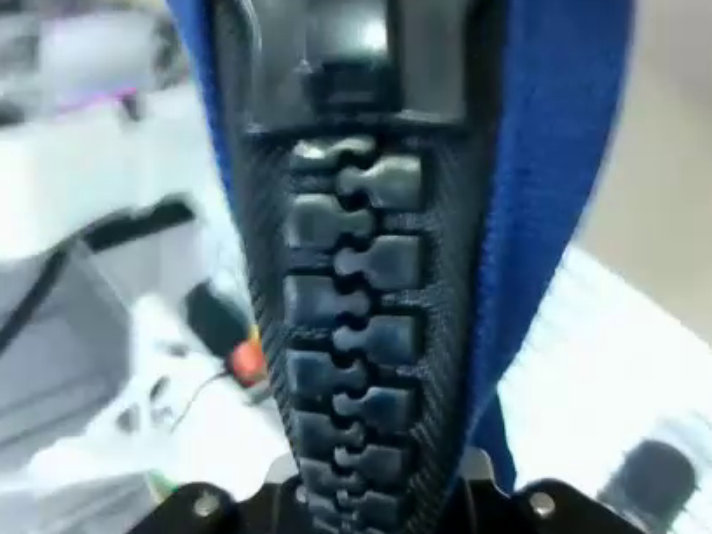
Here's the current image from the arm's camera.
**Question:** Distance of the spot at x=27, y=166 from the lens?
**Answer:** 474 millimetres.

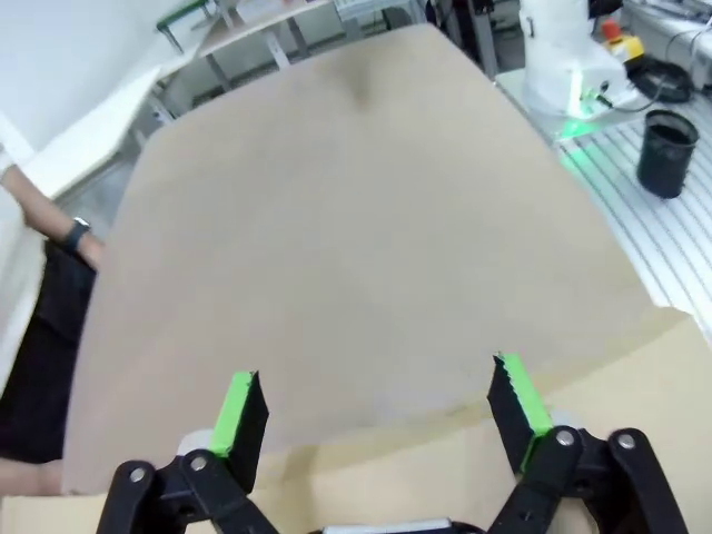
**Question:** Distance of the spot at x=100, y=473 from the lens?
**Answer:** 310 millimetres.

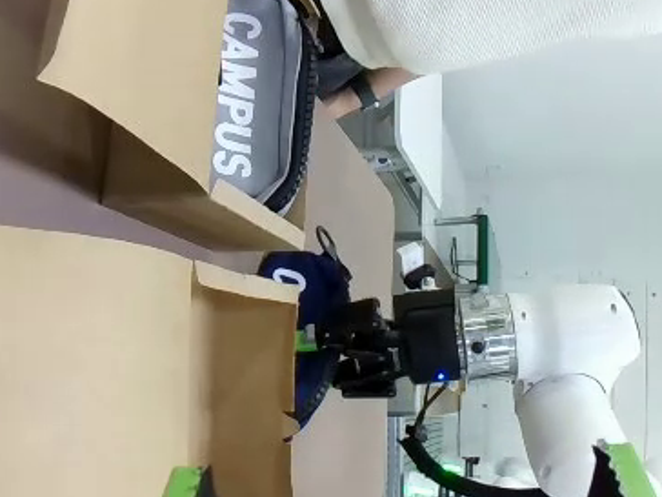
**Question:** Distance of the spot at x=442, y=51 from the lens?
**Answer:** 859 millimetres.

